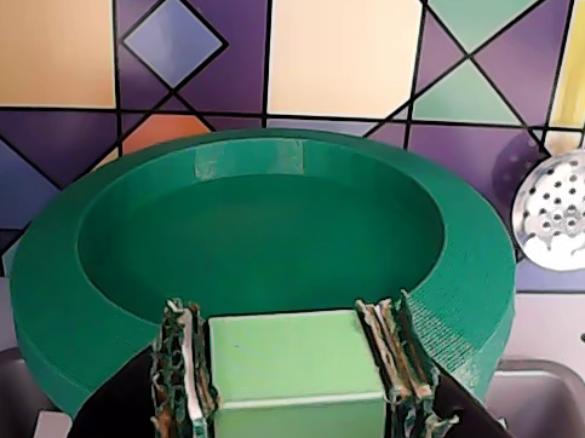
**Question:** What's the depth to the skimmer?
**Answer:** 316 millimeters

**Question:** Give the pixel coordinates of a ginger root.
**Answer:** There isn't a ginger root in this view.

